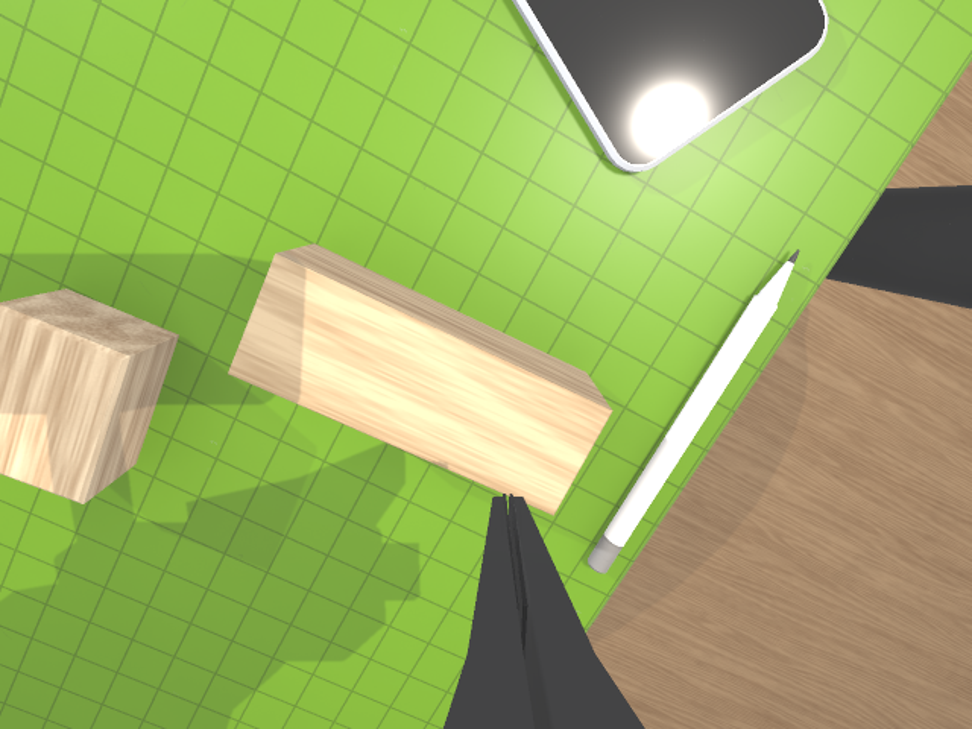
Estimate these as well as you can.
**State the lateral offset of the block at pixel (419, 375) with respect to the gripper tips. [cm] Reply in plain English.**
The arm's lateral step to align the jaws with the block at pixel (419, 375) is 2.3 cm left.

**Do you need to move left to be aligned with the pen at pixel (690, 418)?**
No

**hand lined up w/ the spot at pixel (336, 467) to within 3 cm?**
No

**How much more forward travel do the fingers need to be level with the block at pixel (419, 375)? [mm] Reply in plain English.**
The approach-axis offset between the TCP and the block at pixel (419, 375) is 46 mm.

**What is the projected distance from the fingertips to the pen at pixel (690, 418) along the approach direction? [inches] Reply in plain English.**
The forward offset of the pen at pixel (690, 418) from the gripper's fingertips along the tool axis is 3.1 in.

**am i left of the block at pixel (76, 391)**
No

